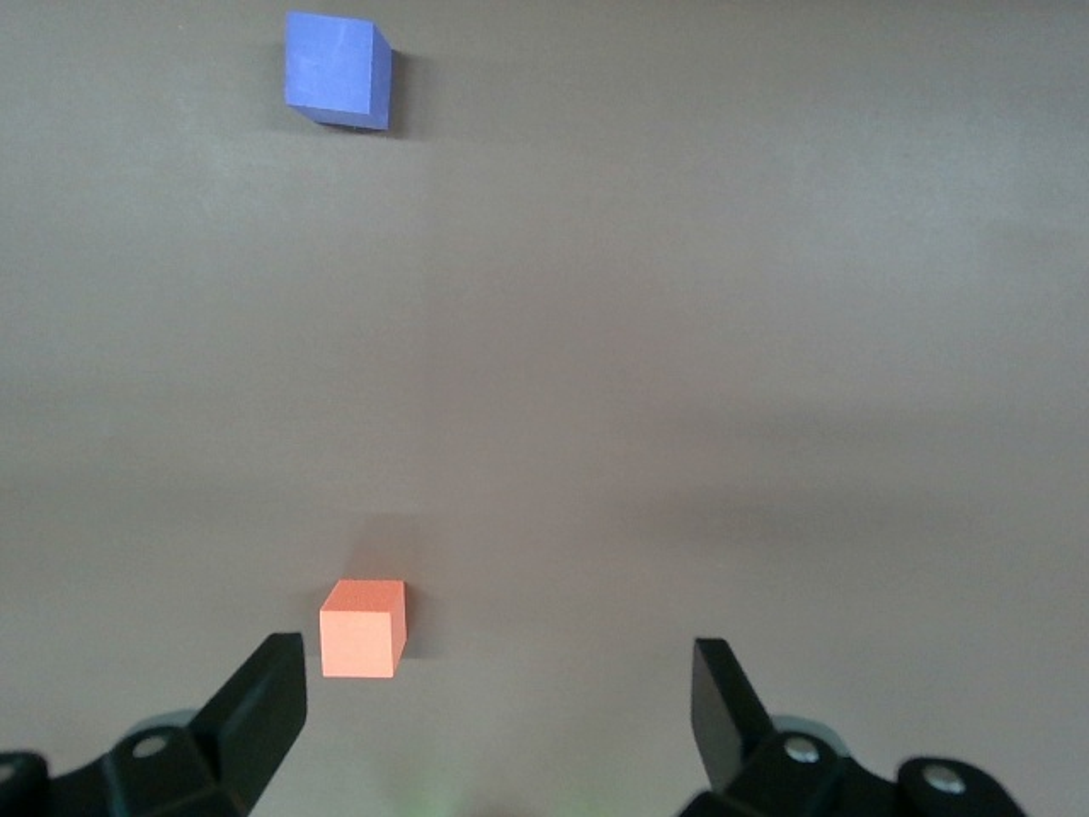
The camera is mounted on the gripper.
width of the orange block at pixel (364, 634), in mm? 72 millimeters.
Which is closer: the blue block at pixel (337, 75), the orange block at pixel (364, 634)? The blue block.
